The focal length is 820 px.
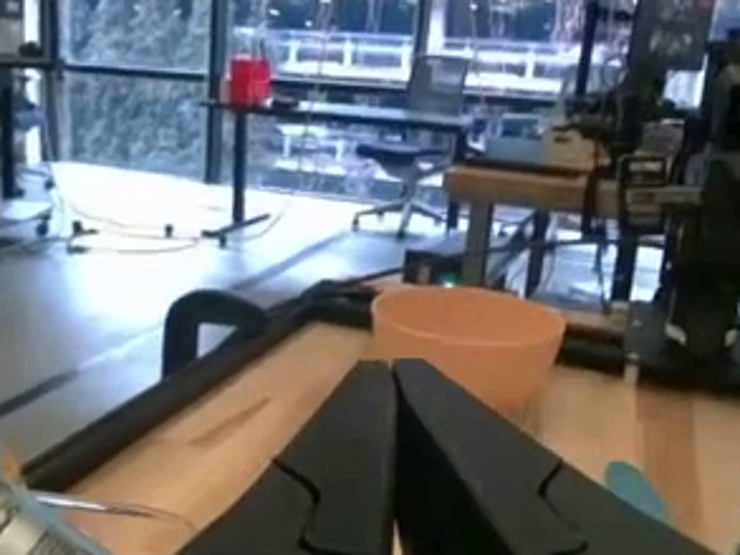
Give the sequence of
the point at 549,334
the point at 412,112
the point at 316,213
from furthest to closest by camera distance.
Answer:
the point at 316,213, the point at 412,112, the point at 549,334

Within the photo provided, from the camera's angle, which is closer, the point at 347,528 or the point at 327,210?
the point at 347,528

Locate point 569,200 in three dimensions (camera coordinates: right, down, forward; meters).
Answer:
(0.477, -0.186, 1.995)

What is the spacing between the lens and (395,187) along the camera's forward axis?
507.0 cm

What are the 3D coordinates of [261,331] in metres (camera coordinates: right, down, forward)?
(-0.100, 0.049, 0.743)

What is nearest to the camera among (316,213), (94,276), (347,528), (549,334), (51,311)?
(347,528)

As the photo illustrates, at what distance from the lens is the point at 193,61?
17.427 ft

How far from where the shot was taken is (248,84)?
4683 mm

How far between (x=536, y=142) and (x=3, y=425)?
1.81 metres

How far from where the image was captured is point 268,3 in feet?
16.76

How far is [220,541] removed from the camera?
0.200 ft

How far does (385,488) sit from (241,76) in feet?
15.79

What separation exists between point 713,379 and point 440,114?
4.25 metres

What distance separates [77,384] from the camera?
276.6cm

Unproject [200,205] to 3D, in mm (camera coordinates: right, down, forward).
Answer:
(-1096, -464, 5214)

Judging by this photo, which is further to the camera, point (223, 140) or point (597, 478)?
point (223, 140)

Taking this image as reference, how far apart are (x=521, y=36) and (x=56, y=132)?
3.27m

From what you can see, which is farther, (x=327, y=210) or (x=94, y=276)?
(x=327, y=210)

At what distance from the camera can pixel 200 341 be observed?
762 mm

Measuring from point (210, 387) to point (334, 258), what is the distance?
388.9 cm

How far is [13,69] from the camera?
4.25m

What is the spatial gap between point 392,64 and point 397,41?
0.451 ft

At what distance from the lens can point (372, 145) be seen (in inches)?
192.16
